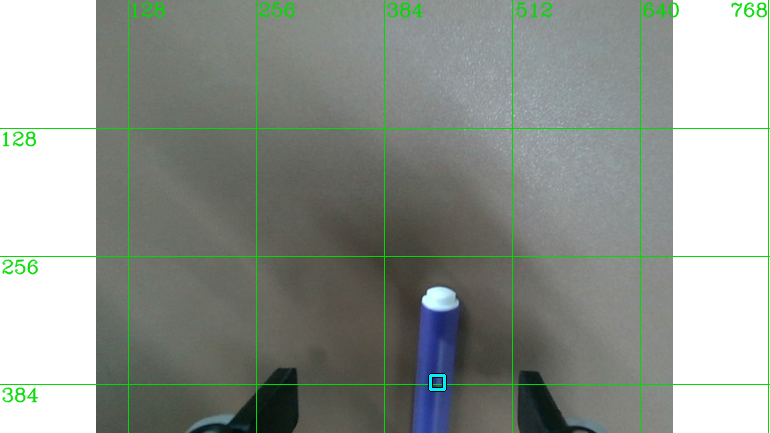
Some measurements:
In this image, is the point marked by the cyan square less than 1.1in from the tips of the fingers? Yes
